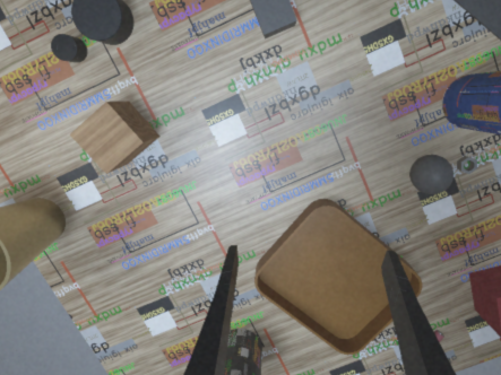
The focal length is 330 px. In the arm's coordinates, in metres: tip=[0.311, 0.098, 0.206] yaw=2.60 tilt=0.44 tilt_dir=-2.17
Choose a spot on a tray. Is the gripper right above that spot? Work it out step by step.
Tray: pixel (330, 277)
Spot straight below the gripper: (286, 146)
Error right in the image ≈ 0.055 m
Error up in the image ≈ -0.147 m
Image right, in the arm's axes = (cos(yaw), sin(yaw)) = (cos(2.60), sin(2.60)) = (-0.857, 0.516)
Image up, in the arm's axes = (-sin(yaw), cos(yaw)) = (-0.516, -0.857)
Move = error right * image right + error up * image up = 0.055 * (-0.857, 0.516) + (-0.147) * (-0.516, -0.857) = (0.029, 0.154) m
New position = tip + move = (0.311, 0.098) + (0.029, 0.154) = (0.340, 0.252) m
Length of the move = sqrt(0.029^2 + 0.154^2) = 0.157 m
Lined up (within 0.02 m)? 0.157 >= 0.02, so no
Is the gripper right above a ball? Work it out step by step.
Ball: pixel (431, 174)
Spot straight below the gripper: (286, 146)
Error right in the image ≈ 0.136 m
Error up in the image ≈ -0.019 m
Image right, in the arm's axes = (cos(yaw), sin(yaw)) = (cos(2.60), sin(2.60)) = (-0.857, 0.516)
Image up, in the arm's axes = (-sin(yaw), cos(yaw)) = (-0.516, -0.857)
Move = error right * image right + error up * image up = 0.136 * (-0.857, 0.516) + (-0.019) * (-0.516, -0.857) = (-0.107, 0.086) m
New position = tip + move = (0.311, 0.098) + (-0.107, 0.086) = (0.204, 0.184) m
Length of the move = sqrt((-0.107)^2 + 0.086^2) = 0.137 m
Lined up (within 0.02 m)? 0.137 >= 0.02, so no
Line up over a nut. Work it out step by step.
Nut: pixel (471, 166)
Spot straight below the gripper: (286, 146)
Error right in the image ≈ 0.193 m
Error up in the image ≈ -0.017 m
Image right, in the arm's axes = (cos(yaw), sin(yaw)) = (cos(2.60), sin(2.60)) = (-0.857, 0.516)
Image up, in the arm's axes = (-sin(yaw), cos(yaw)) = (-0.516, -0.857)
Move = error right * image right + error up * image up = 0.193 * (-0.857, 0.516) + (-0.017) * (-0.516, -0.857) = (-0.157, 0.114) m
New position = tip + move = (0.311, 0.098) + (-0.157, 0.114) = (0.154, 0.212) m
Length of the move = sqrt((-0.157)^2 + 0.114^2) = 0.194 m
Lined up to begin with (within 0.02 m)? 0.194 >= 0.02, so no
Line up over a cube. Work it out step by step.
Cube: pixel (114, 134)
Spot straight below the gripper: (286, 146)
Error right in the image ≈ -0.155 m
Error up in the image ≈ 0.013 m
Image right, in the arm's axes = (cos(yaw), sin(yaw)) = (cos(2.60), sin(2.60)) = (-0.857, 0.516)
Image up, in the arm's axes = (-sin(yaw), cos(yaw)) = (-0.516, -0.857)
Move = error right * image right + error up * image up = -0.155 * (-0.857, 0.516) + 0.013 * (-0.516, -0.857) = (0.126, -0.091) m
New position = tip + move = (0.311, 0.098) + (0.126, -0.091) = (0.437, 0.007) m
Length of the move = sqrt(0.126^2 + (-0.091)^2) = 0.155 m
Lined up to begin with (within 0.02 m)? 0.155 >= 0.02, so no
